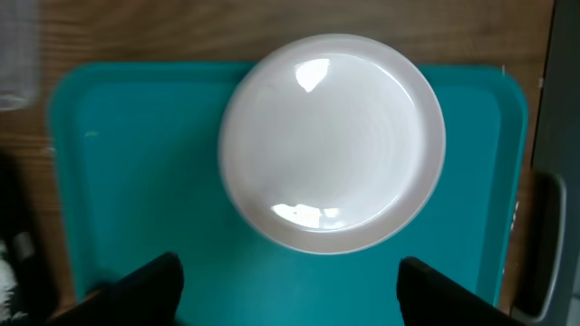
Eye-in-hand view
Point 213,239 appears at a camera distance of 11.0 inches.
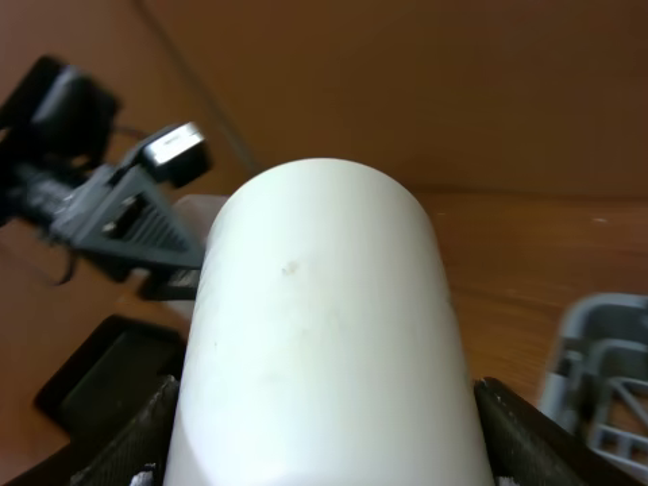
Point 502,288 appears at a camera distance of 19.4 inches.
